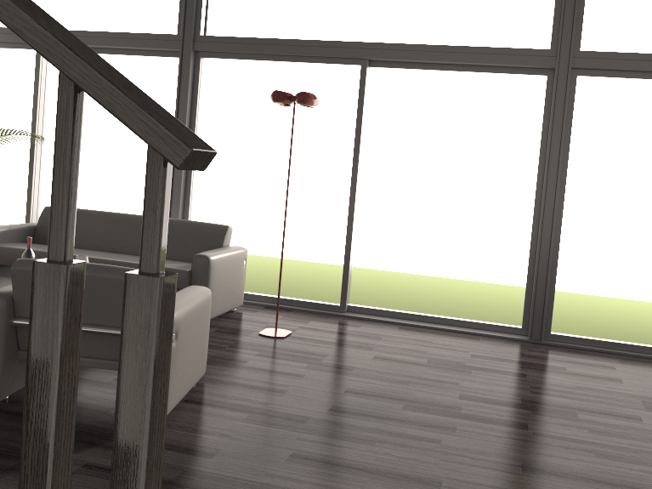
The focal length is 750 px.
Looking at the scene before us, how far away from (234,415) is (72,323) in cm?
303

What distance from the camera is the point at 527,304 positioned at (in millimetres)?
6287

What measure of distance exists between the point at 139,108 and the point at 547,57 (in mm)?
5717

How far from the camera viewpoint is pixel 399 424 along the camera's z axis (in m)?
3.86

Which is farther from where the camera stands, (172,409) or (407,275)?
(407,275)

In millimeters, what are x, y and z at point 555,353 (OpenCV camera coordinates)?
(1757, 831, 5830)

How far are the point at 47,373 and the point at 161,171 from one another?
26cm

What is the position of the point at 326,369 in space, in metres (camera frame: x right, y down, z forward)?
(0.00, 0.78, 4.78)

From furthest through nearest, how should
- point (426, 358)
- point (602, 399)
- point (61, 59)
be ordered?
point (426, 358) → point (602, 399) → point (61, 59)

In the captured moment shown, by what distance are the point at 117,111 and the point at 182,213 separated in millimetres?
6213

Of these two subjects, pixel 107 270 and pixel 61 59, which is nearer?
pixel 61 59

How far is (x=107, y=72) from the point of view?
0.81 meters

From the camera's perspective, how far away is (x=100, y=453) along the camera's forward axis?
317 centimetres

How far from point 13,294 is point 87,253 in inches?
99.1

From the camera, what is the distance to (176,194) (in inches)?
270

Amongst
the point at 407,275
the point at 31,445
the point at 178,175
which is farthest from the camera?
the point at 407,275

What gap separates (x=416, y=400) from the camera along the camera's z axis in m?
4.29

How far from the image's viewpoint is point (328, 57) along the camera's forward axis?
6.47 m

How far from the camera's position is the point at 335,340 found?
18.4ft

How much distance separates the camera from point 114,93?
0.78 m

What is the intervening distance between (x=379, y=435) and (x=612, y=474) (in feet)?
3.48

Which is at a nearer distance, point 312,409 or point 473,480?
point 473,480

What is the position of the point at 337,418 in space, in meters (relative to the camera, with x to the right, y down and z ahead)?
(0.06, 0.88, 3.87)
